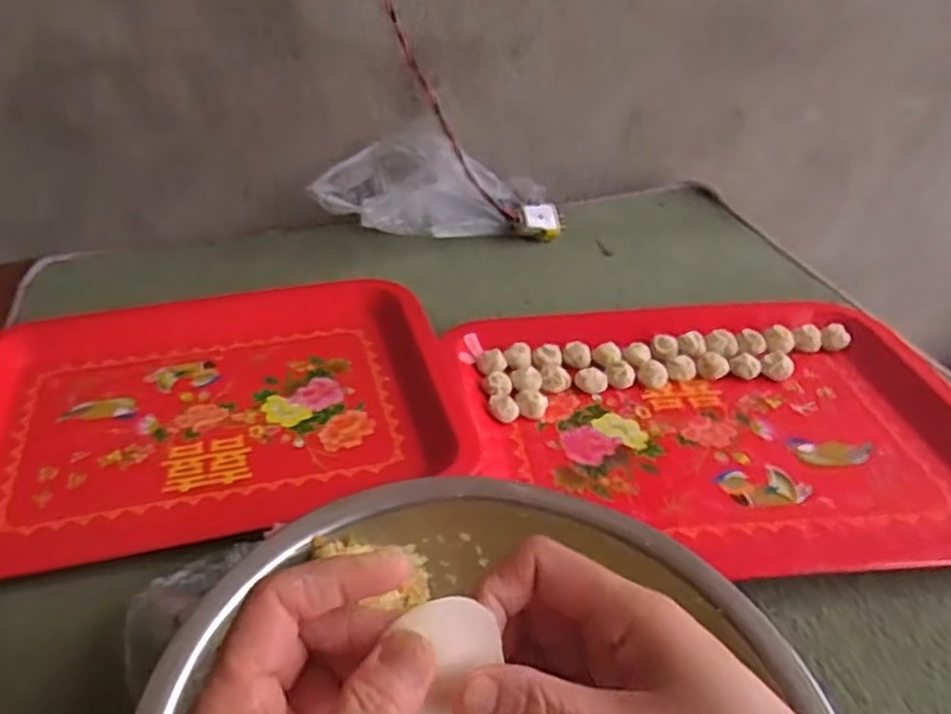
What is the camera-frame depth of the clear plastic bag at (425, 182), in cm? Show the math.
Edge pixels: (313, 181), (545, 200)
Actual span across the line of sight ≈ 24.3 cm
Span in pixels = √((545 - 313)² + (200 - 181)²) = 233 px
Focal length ≈ 730 px
Depth = focal length × actual span / span in pixels = 730 × 24.3 / 233 = 76.1 cm
